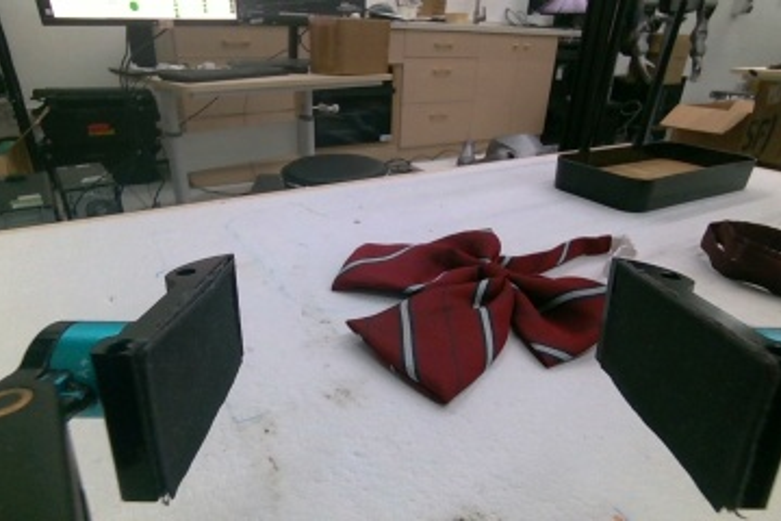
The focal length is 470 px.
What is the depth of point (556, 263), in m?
0.30
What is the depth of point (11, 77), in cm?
173.4
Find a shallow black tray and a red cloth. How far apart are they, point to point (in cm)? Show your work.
Shallow black tray: at (630, 194), depth: about 40.3 cm
Red cloth: at (480, 291), depth: about 25.0 cm
Gap across the image: about 18.0 cm
Depth gap = 40.3 - 25.0 = 15.3 cm
Distance = sqrt(gap across the image^2 + depth gap^2) = sqrt(18.0^2 + 15.3^2) = 23.6 cm
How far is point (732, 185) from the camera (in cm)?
46.3
